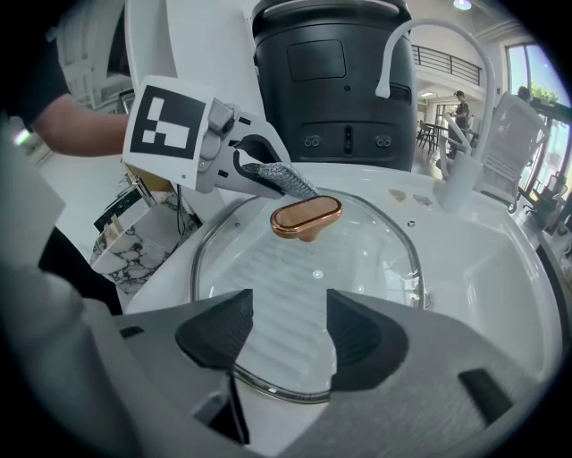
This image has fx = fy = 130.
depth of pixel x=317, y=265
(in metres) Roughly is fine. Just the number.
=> 0.20
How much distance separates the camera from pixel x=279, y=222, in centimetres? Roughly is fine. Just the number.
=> 12
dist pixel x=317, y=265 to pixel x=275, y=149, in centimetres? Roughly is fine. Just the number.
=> 18
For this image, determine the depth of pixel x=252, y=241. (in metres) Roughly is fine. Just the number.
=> 0.23
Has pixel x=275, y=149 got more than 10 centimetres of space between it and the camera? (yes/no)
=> Yes.
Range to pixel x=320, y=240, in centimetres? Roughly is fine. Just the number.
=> 24
